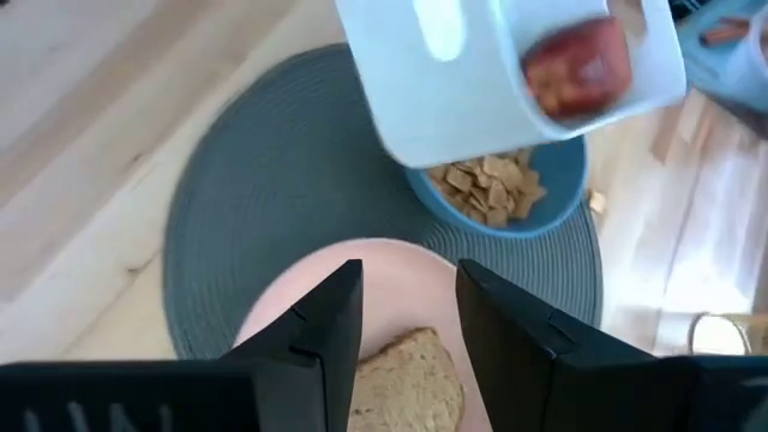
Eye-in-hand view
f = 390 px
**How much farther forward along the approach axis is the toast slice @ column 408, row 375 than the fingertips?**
12.0 cm

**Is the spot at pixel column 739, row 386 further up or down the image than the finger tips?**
Down

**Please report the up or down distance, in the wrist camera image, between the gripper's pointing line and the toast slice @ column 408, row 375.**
Down 14.5 cm

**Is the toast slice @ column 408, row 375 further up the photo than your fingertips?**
No

